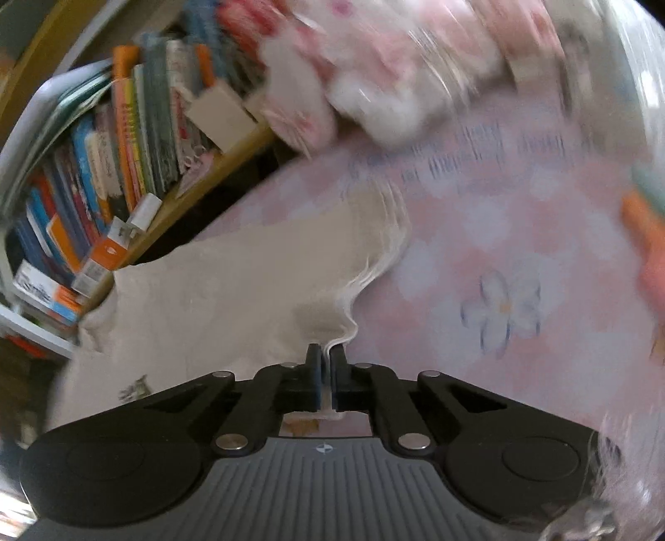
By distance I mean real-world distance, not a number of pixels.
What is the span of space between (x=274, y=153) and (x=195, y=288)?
177 millimetres

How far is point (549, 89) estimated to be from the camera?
0.174m

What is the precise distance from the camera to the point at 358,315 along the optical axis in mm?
175

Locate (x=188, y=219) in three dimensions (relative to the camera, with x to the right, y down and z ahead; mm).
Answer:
(-185, -80, 398)

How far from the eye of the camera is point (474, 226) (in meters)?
0.168

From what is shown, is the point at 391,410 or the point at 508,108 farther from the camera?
the point at 508,108

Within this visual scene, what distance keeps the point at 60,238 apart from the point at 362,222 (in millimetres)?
510

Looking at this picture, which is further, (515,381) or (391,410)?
(515,381)

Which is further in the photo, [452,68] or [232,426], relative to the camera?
[452,68]

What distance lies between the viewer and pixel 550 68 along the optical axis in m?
0.168

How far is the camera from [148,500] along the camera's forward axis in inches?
1.40

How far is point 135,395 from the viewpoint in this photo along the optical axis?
0.888 ft

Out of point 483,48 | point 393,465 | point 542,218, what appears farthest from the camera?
point 483,48

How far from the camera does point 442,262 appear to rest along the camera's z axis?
0.556ft

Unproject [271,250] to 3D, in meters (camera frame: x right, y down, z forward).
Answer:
(-0.043, -0.022, 0.259)

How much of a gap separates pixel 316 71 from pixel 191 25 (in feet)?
0.637

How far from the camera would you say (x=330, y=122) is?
10.16 inches

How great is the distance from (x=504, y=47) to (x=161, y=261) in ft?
1.468

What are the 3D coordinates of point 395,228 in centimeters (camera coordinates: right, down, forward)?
(4.6, -3.0, 19.0)

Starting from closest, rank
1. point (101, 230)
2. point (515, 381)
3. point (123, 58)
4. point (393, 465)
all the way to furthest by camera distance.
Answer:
point (393, 465), point (515, 381), point (123, 58), point (101, 230)

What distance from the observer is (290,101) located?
0.249m

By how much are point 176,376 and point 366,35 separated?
316 mm

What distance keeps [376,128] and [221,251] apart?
19.0 cm
